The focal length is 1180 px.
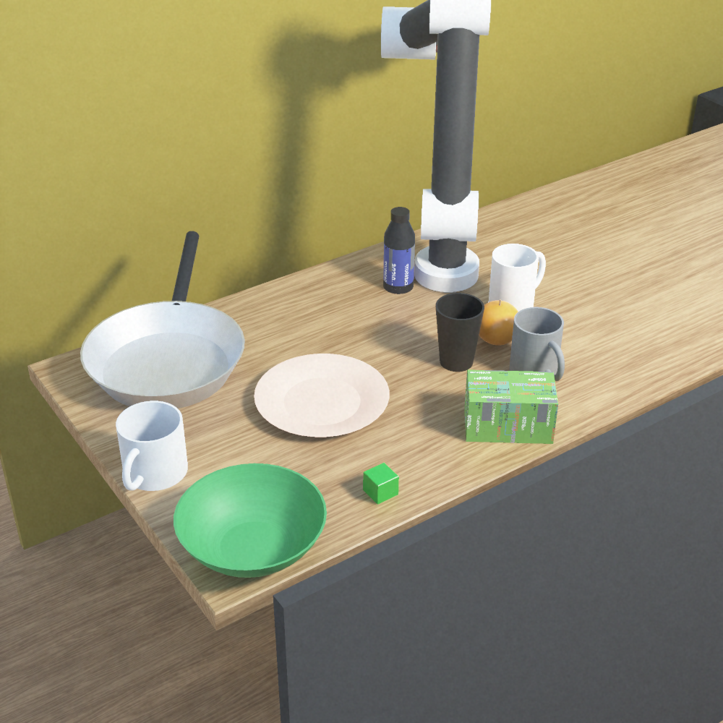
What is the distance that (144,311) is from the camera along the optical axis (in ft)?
5.970

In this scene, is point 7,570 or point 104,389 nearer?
point 104,389

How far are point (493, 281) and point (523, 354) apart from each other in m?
0.177

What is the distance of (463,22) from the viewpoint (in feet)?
5.705

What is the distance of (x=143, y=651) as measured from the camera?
2.101 meters

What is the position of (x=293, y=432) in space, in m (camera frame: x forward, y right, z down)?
(1.616, -0.093, 0.098)

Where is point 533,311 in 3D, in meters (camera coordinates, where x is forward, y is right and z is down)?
(1.737, 0.254, -0.073)

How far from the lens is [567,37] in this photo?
244.7 centimetres

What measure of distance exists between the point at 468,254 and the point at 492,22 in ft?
1.973

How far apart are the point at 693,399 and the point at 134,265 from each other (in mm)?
1098

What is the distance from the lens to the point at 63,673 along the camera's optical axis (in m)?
2.062

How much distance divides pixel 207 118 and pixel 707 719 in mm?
1321

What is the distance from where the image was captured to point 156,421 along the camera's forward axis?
158.3 centimetres

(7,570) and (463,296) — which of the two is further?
(7,570)

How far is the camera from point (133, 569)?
2.261 meters

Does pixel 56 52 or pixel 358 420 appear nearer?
pixel 358 420

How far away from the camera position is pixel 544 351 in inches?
66.74
